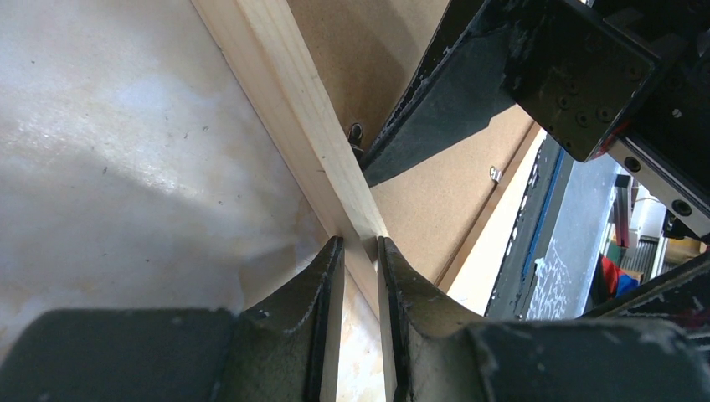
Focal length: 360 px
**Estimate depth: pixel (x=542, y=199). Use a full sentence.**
As far as I can tell, pixel (x=542, y=199) is 395 mm from the camera.

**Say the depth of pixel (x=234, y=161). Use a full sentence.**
Seen from the camera, pixel (x=234, y=161) lies at a depth of 117 mm.

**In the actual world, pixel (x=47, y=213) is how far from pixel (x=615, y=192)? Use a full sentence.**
A string stretched from pixel (x=47, y=213) to pixel (x=615, y=192) would measure 982 mm.

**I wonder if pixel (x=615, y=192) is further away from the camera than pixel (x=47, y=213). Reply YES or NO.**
YES

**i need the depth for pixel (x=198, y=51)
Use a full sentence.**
The range from the camera to pixel (x=198, y=51) is 102 mm.

